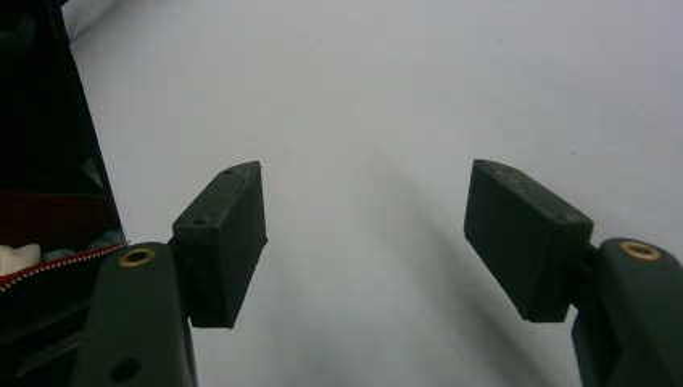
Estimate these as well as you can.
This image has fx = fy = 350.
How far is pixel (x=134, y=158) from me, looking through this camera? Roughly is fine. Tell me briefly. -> Estimated at 9 in.
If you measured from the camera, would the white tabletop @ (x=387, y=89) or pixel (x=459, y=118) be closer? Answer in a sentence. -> I'd say pixel (x=459, y=118).
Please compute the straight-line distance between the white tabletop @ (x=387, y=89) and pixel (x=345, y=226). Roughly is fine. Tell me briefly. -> Somewhere around 3 in.
